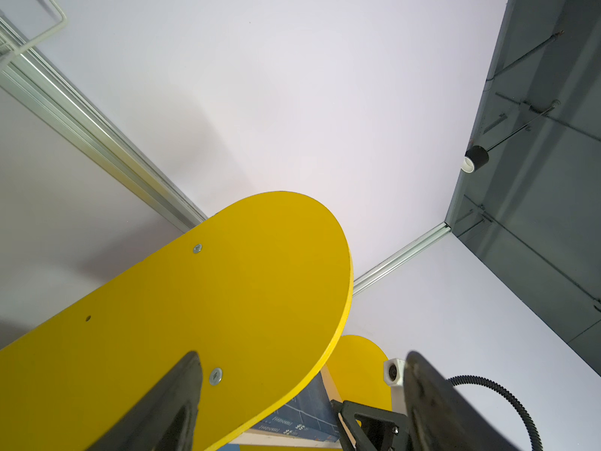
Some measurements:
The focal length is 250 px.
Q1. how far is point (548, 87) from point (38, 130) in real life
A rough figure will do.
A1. 3137 mm

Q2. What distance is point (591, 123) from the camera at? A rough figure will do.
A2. 1924 mm

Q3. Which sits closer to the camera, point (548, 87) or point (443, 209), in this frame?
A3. Point (443, 209)

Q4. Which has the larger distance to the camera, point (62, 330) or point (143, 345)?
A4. Point (62, 330)

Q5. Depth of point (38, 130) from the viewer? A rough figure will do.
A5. 241 mm

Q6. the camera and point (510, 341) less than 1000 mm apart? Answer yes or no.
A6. Yes

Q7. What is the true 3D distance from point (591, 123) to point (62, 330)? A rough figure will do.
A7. 3137 mm

